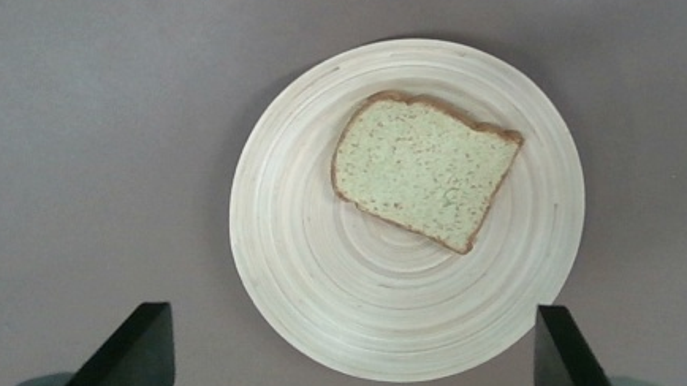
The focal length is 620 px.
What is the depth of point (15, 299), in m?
0.526
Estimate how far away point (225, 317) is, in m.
0.557
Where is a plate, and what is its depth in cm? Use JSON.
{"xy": [368, 296], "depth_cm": 54.8}
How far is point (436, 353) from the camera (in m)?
0.548
